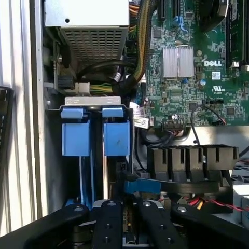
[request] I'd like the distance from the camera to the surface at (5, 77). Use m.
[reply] Around 0.306 m
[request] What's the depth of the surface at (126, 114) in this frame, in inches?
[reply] Around 6.7 in
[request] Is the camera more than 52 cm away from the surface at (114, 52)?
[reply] No
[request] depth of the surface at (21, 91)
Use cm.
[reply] Around 30.9 cm
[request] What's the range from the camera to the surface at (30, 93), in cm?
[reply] Around 31.1 cm
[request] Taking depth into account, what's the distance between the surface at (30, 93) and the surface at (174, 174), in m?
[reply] Around 0.242 m
